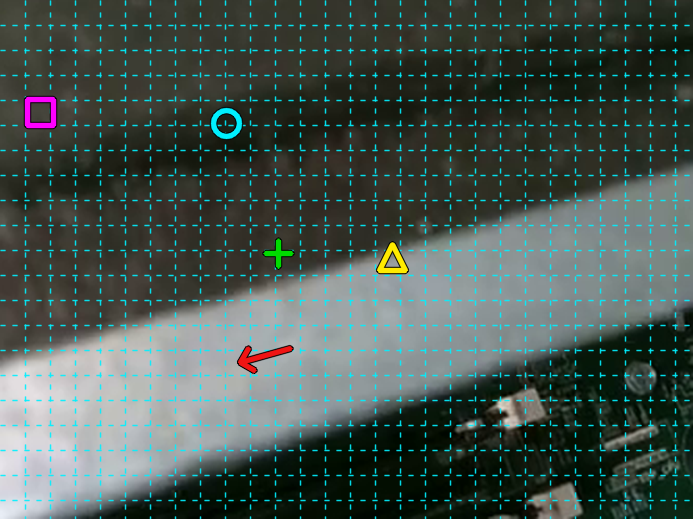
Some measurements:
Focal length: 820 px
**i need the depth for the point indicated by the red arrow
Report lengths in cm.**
2.7 cm

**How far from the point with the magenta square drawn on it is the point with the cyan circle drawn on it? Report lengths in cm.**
0.6 cm

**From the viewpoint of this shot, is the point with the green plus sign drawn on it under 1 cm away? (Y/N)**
N

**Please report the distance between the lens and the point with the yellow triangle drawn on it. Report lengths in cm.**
3.0 cm

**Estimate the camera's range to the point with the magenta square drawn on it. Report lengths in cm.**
2.7 cm

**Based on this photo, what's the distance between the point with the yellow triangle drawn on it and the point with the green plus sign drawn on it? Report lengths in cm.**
0.4 cm

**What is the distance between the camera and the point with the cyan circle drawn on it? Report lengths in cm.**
2.9 cm

